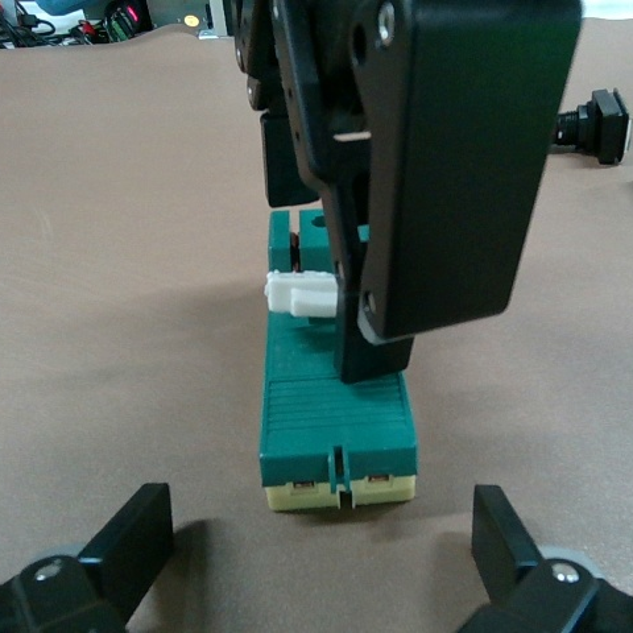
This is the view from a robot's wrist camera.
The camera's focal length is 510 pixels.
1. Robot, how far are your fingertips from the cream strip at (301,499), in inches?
0.8 in
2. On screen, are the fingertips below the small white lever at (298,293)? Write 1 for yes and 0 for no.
1
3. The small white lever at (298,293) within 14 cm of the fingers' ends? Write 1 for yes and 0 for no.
1
